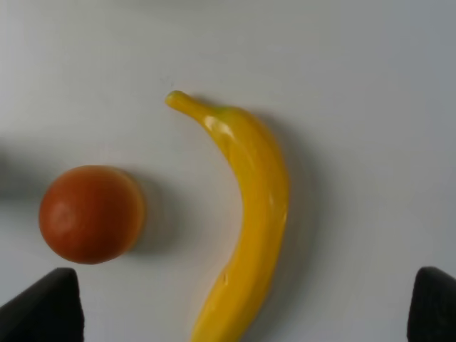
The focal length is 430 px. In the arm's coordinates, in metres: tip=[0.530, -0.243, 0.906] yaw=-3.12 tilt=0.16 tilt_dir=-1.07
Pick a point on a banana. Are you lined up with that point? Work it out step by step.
Banana: at (249, 147)
Going straight down, the gripper lands at: (251, 163)
Error right in the picture ≈ -0.001 m
Error up in the picture ≈ 0.009 m
Picture right, in the arm's axes = (cos(yaw), sin(yaw)) = (cos(-3.12), sin(-3.12)) = (-1.000, -0.022)
Picture up, in the arm's axes = (-sin(yaw), cos(yaw)) = (0.022, -1.000)
Move = error right × picture right + error up × picture up = -0.001 × (-1.000, -0.022) + 0.009 × (0.022, -1.000) = (0.001, -0.009) m
Goal = tip + move = (0.530, -0.243) + (0.001, -0.009) = (0.531, -0.252) m
Distance to move = √(0.001² + (-0.009)²) = 0.009 m
Lined up (within 0.02 m)? 0.009 < 0.02, so yes
